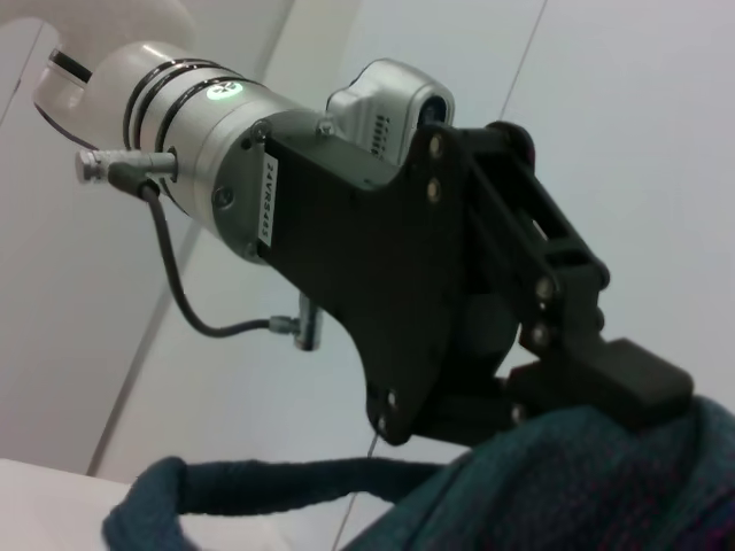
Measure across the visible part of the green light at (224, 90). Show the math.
Physical size ≈ 1.4 cm
Endpoints: (206, 95), (242, 86)
Size in pixels = √((242 - 206)² + (95 - 86)²) = 37 px
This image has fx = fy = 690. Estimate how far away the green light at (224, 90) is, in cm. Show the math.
Distance = focal length × physical size / size in pixels = 690 × 1.4 / 37 = 26.1 cm
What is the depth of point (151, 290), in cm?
116.7
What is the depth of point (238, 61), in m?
1.176
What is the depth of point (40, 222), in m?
1.097
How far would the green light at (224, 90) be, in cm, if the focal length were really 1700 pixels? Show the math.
Distance = focal length × physical size / size in pixels = 1700 × 1.4 / 37 = 64.3 cm
